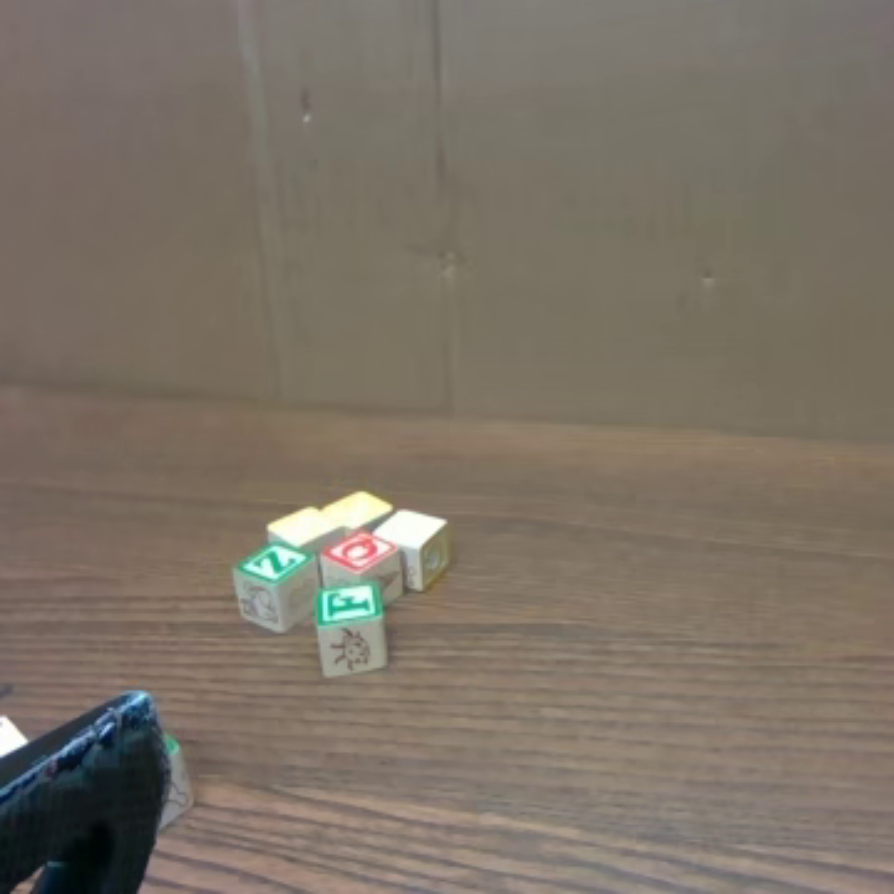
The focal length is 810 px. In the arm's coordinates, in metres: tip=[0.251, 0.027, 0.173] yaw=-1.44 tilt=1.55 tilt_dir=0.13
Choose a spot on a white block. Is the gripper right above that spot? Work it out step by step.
White block: at (276, 574)
Where the gripper would land: below the picture
Offset right in the picture ≈ -0.136 m
Offset up in the picture ≈ 0.258 m
Picture right, in the arm's axes = (cos(yaw), sin(yaw)) = (cos(-1.44), sin(-1.44)) = (0.130, -0.991)
Picture up, in the arm's axes = (-sin(yaw), cos(yaw)) = (0.991, 0.130)
Move = offset right × picture right + offset up × picture up = -0.136 × (0.130, -0.991) + 0.258 × (0.991, 0.130) = (0.238, 0.168) m
Goal = tip + move = (0.251, 0.027) + (0.238, 0.168) = (0.489, 0.195) m
Length of the move = √(0.238² + 0.168²) = 0.291 m
Lined up (within 0.02 m)? 0.291 ≥ 0.02, so no
